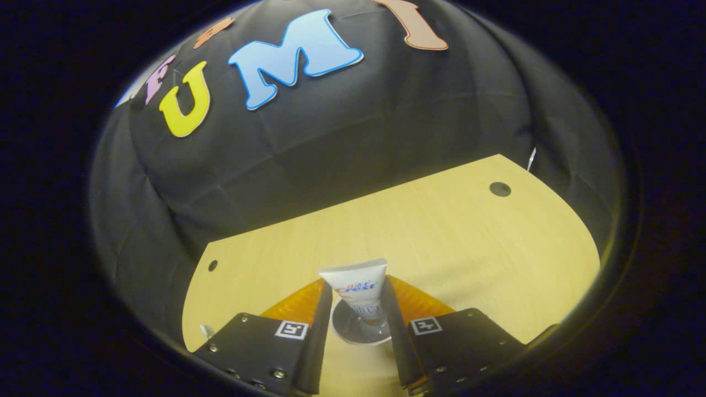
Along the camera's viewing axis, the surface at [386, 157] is 47 cm out.
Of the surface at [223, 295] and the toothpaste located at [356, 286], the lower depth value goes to the toothpaste located at [356, 286].
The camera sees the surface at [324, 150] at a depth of 45 cm.
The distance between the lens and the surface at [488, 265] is 20 cm.
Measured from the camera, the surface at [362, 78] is 33 cm away.
